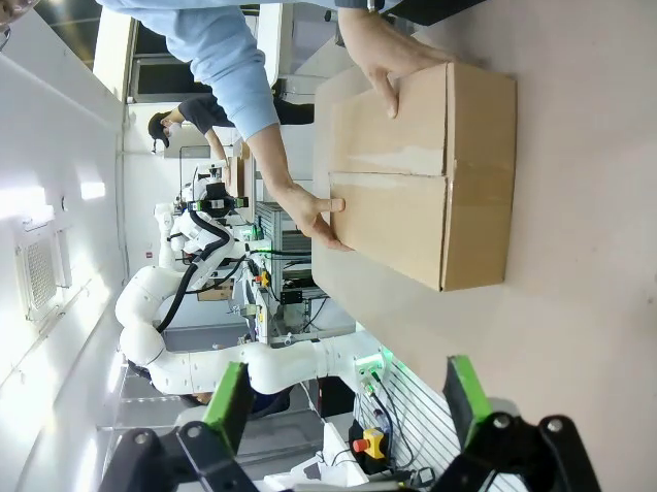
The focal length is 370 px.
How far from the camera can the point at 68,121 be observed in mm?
3001

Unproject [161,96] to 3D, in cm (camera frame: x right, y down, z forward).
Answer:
(-261.7, -236.0, 512.1)

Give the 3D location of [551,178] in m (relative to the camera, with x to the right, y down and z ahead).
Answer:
(0.241, -0.074, 0.349)

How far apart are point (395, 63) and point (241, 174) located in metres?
2.061

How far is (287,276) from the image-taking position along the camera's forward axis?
2698 mm

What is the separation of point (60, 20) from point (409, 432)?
592.7 centimetres

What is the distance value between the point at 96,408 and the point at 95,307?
3.794ft

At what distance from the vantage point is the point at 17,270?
6.676 ft

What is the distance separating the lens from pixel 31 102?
217.5cm

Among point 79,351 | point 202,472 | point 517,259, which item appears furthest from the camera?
point 79,351

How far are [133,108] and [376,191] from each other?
5.674 meters

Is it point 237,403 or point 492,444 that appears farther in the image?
point 237,403

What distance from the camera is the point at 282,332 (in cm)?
261.4

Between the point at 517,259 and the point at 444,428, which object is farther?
the point at 444,428

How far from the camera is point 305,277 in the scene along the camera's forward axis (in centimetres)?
271.7

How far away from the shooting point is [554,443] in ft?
0.254

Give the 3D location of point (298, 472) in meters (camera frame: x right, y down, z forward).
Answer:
(-0.108, 0.810, 1.157)

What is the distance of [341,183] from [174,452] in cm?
58.1

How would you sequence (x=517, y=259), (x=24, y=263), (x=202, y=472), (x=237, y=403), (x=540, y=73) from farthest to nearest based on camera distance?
(x=24, y=263) > (x=517, y=259) > (x=540, y=73) > (x=237, y=403) > (x=202, y=472)

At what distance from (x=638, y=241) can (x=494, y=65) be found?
0.282 m

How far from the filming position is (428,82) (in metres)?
0.376

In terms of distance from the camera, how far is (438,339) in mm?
561
